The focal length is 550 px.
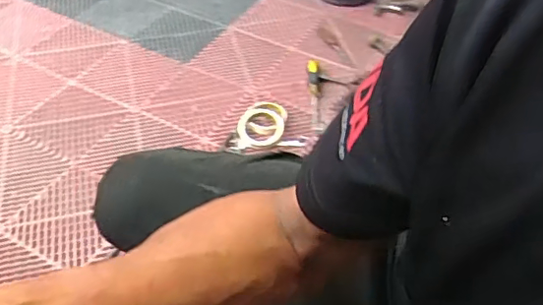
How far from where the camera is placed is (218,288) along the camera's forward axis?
0.37m

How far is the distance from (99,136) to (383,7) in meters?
0.91

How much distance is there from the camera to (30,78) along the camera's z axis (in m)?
1.37

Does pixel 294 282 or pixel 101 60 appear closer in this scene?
pixel 294 282

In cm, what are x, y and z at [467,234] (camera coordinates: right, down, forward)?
(10.4, 4.4, 29.1)

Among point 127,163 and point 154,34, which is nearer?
point 127,163

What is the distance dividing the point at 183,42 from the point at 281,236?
1.19 meters

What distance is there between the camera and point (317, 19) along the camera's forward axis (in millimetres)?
1530

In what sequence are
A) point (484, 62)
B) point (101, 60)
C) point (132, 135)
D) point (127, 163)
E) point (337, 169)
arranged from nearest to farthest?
point (484, 62), point (337, 169), point (127, 163), point (132, 135), point (101, 60)

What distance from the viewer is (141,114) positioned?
1.28 m

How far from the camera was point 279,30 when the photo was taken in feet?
4.95

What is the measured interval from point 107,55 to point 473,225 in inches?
51.59

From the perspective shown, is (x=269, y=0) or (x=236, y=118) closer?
(x=236, y=118)

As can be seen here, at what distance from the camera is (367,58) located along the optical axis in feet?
4.63

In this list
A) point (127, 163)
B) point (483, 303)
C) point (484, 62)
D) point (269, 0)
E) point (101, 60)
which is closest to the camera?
point (484, 62)

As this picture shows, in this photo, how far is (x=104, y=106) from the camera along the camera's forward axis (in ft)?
4.25

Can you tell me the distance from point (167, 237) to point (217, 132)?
869mm

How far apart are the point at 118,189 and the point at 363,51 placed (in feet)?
3.31

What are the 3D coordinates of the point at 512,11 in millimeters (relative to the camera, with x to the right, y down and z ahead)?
(107, -63, 243)

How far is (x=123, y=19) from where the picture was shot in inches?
60.63

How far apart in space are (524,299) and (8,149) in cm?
115.8

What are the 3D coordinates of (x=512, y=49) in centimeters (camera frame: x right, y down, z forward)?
(10.8, -4.6, 24.6)

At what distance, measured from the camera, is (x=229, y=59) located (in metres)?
1.41
